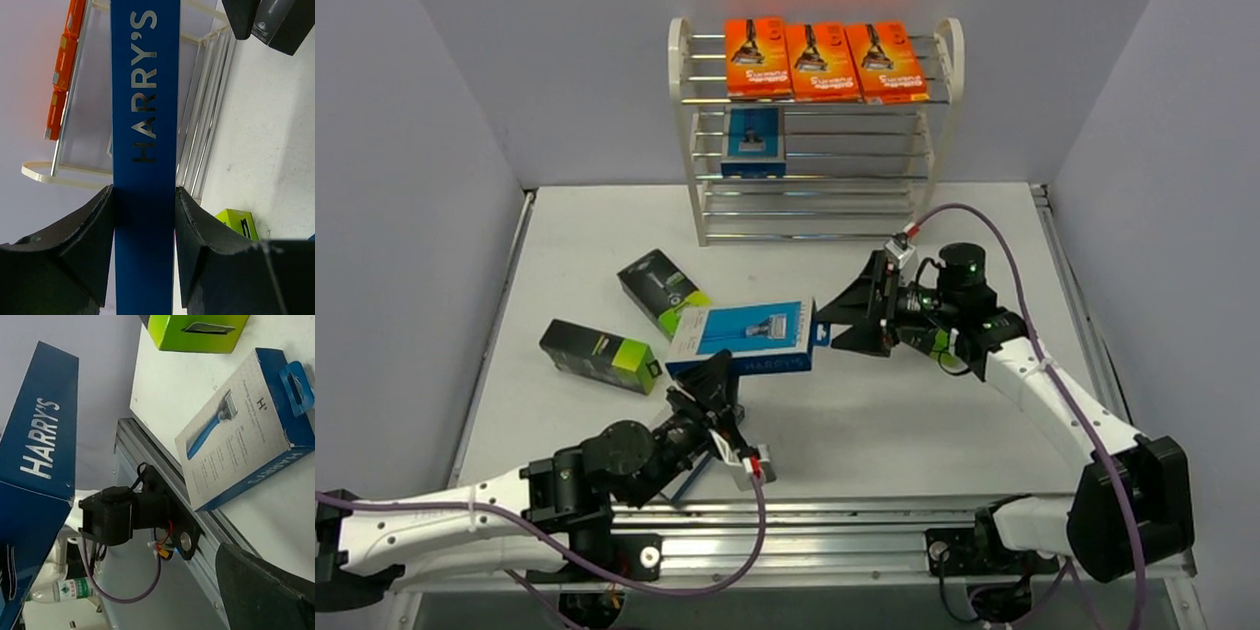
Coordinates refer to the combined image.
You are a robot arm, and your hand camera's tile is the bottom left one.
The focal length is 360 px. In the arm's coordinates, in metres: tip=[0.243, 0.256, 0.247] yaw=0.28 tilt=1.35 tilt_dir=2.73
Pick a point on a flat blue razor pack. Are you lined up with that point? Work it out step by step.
Flat blue razor pack: at (249, 426)
Where the gripper would land if it went straight down: (101, 539)
Offset right in the image ~ -0.182 m, after correcting for the viewing angle (in raw pixels, the point is right of the landing spot)
Offset up in the image ~ 0.043 m
Image right, in the arm's axes = (cos(yaw), sin(yaw)) = (cos(0.28), sin(0.28)) = (0.961, 0.276)
Image up, in the arm's axes = (-sin(yaw), cos(yaw)) = (-0.276, 0.961)
Move = offset right * image right + offset up * image up = -0.182 * (0.961, 0.276) + 0.043 * (-0.276, 0.961) = (-0.187, -0.009) m
Target = tip + move = (0.243, 0.256) + (-0.187, -0.009) = (0.056, 0.247) m
Length of the move = sqrt((-0.187)**2 + (-0.009)**2) = 0.187 m
Lined up (within 0.02 m)? 0.187 >= 0.02, so no
